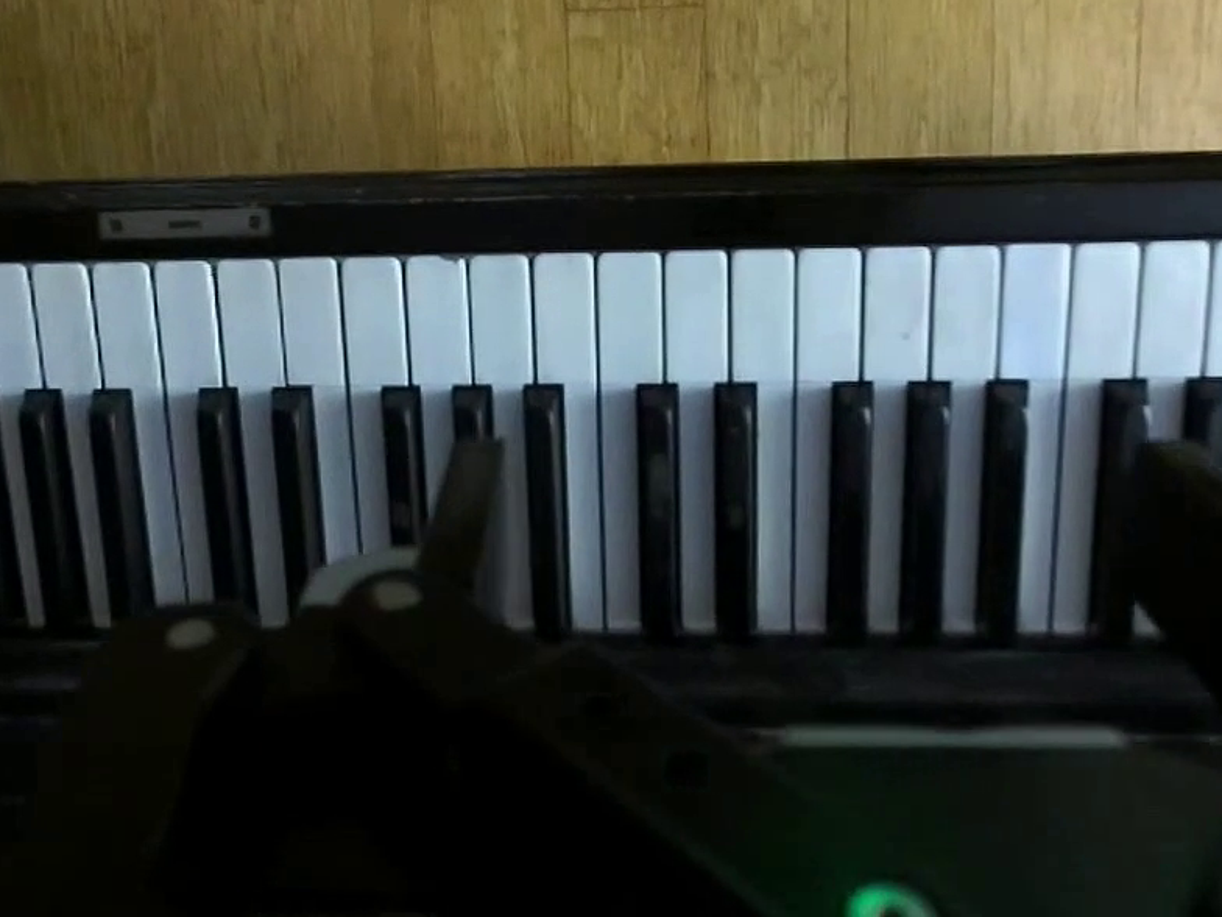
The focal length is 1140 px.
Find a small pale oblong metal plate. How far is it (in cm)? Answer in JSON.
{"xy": [184, 222], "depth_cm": 43.9}
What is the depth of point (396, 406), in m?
0.422
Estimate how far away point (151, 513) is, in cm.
44.3
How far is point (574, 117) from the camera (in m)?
1.125
